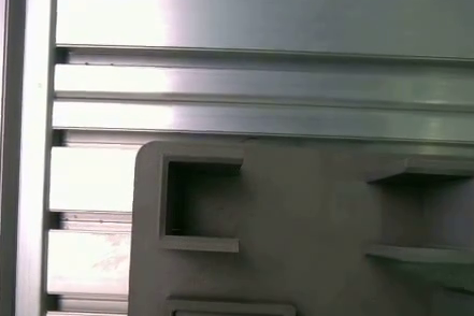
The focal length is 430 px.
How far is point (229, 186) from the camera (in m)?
0.199
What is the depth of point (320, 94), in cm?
20.6
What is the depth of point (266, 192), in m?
0.199
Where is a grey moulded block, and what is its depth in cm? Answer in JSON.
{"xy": [434, 201], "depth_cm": 18.7}
